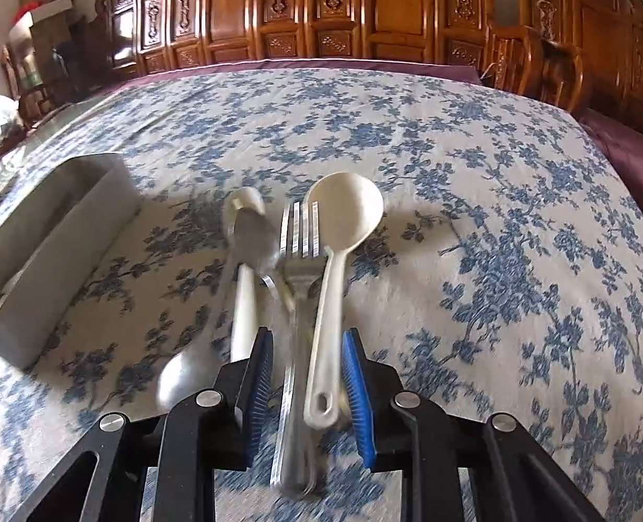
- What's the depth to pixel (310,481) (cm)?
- The depth is 12.1 centimetres.
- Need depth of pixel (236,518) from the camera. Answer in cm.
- Around 10.8 centimetres.
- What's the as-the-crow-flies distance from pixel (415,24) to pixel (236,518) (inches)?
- About 50.4 inches apart.
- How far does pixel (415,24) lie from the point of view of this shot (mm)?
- Approximately 876 millimetres.
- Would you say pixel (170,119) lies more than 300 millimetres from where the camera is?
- yes
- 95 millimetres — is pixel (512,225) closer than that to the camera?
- no
